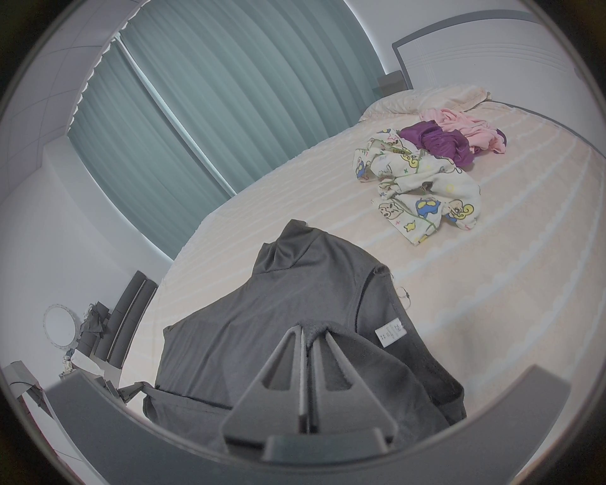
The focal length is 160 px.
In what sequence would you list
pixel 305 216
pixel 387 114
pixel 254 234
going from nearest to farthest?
pixel 305 216
pixel 254 234
pixel 387 114

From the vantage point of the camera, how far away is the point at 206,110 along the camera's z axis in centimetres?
101.5

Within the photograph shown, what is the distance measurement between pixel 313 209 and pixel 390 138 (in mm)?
253

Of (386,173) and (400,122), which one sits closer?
(386,173)

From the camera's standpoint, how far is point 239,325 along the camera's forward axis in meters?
0.265

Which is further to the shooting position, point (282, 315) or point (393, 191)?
point (393, 191)

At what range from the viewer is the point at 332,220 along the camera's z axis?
13.76 inches

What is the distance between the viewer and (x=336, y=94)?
1056 millimetres

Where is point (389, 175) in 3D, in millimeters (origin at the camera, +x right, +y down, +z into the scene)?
(174, -135, 293)

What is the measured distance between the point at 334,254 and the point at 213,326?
0.287 metres

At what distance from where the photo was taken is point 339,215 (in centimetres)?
35.0

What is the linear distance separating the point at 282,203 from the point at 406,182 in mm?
418

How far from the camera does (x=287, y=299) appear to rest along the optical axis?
0.256 m

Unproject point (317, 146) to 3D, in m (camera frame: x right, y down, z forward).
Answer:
(0.099, -0.633, 0.978)

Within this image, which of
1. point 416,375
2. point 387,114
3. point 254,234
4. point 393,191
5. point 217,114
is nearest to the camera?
point 416,375

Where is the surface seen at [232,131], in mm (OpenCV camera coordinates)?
(-609, -954, 1174)

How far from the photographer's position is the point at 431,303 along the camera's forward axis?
0.150 m

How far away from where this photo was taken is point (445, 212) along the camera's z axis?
0.182 meters

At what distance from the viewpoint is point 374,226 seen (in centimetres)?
27.3

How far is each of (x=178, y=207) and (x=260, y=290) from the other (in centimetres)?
193.4

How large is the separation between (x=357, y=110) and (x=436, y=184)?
4.768 ft

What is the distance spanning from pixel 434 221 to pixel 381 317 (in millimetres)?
145

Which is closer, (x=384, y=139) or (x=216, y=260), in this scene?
(x=384, y=139)
